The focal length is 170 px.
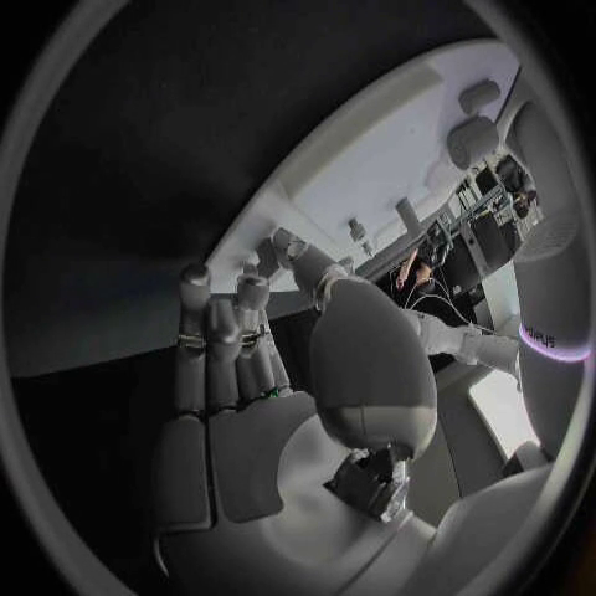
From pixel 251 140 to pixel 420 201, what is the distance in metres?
0.27

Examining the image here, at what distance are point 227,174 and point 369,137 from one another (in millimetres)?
72

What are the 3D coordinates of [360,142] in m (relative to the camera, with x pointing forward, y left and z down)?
(0.064, -0.033, -0.060)

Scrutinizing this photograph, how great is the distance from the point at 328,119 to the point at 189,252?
0.11m

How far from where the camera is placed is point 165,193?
0.06 metres

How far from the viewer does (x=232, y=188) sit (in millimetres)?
82

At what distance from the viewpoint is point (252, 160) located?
0.07 metres

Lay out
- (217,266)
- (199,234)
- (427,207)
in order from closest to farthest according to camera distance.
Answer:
(199,234), (217,266), (427,207)

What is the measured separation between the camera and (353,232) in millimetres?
132

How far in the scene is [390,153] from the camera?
7.7cm

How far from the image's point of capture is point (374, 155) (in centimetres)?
7.5

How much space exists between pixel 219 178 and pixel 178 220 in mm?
31

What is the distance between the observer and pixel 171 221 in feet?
0.25

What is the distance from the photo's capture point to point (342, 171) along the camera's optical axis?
78 millimetres

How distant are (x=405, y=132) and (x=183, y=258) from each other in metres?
0.16

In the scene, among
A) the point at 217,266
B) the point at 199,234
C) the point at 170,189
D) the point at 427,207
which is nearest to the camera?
the point at 170,189

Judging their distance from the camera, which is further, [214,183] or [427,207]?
[427,207]

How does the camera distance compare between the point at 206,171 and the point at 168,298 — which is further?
the point at 168,298

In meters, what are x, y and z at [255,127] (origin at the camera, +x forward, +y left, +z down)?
(0.059, 0.017, -0.061)

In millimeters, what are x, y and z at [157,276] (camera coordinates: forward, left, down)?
(99, 100, -12)

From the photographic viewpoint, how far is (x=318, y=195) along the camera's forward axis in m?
0.09

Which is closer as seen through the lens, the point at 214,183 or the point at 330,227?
the point at 214,183

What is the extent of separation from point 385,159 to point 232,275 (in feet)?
0.45
